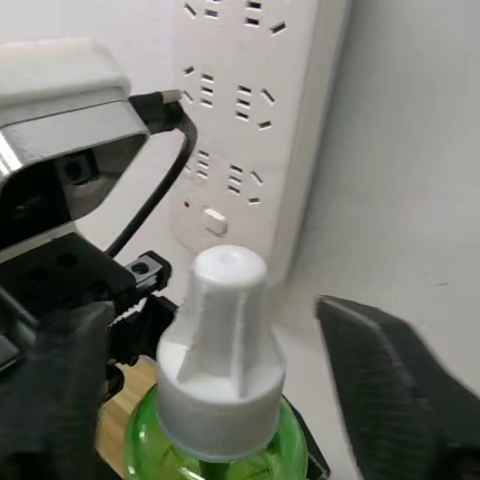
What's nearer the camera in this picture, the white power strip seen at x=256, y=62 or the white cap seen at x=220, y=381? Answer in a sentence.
The closer one is the white cap.
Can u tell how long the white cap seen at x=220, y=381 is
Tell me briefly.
Roughly 4.5 centimeters.
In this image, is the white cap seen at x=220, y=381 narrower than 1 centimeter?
No.
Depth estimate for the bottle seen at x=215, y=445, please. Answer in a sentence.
I'd estimate 9.0 centimeters.
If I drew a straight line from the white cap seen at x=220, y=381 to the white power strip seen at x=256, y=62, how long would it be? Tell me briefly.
About 16.2 centimeters apart.
